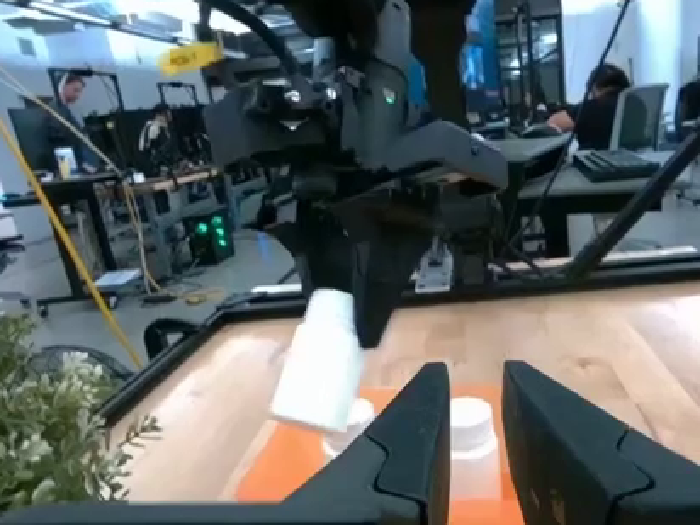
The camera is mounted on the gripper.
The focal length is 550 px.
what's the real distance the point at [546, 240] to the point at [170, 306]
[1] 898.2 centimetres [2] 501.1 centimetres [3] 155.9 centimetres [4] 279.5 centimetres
4
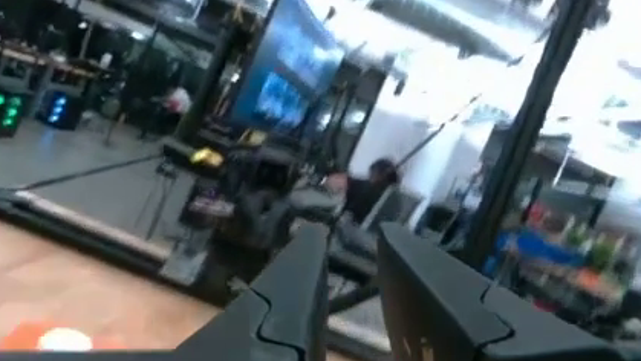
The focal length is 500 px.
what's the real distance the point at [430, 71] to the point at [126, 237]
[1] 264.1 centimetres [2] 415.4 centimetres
2
